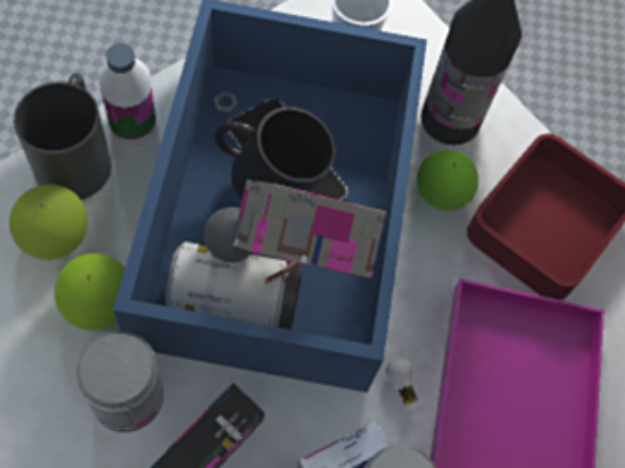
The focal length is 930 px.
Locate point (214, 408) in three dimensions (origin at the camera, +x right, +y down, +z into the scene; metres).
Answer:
(-0.098, 0.173, 0.944)

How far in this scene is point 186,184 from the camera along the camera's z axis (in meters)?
1.080

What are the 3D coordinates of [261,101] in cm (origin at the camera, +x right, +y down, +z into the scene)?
(-6.1, -16.2, 113.3)

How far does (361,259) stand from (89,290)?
0.909 ft

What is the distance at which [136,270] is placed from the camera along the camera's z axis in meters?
0.909

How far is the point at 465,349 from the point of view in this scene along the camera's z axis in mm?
1025

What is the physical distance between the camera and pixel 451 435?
0.986 metres

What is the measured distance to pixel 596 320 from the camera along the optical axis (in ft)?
3.394

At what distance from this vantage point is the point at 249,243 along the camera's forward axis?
885 millimetres

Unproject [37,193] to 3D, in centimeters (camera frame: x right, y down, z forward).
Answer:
(-29.0, -4.3, 98.6)

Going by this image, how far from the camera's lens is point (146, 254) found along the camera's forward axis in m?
0.934

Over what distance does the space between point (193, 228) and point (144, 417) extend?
0.227 m

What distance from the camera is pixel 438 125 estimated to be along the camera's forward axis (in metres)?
1.104

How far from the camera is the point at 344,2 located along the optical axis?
112.9cm
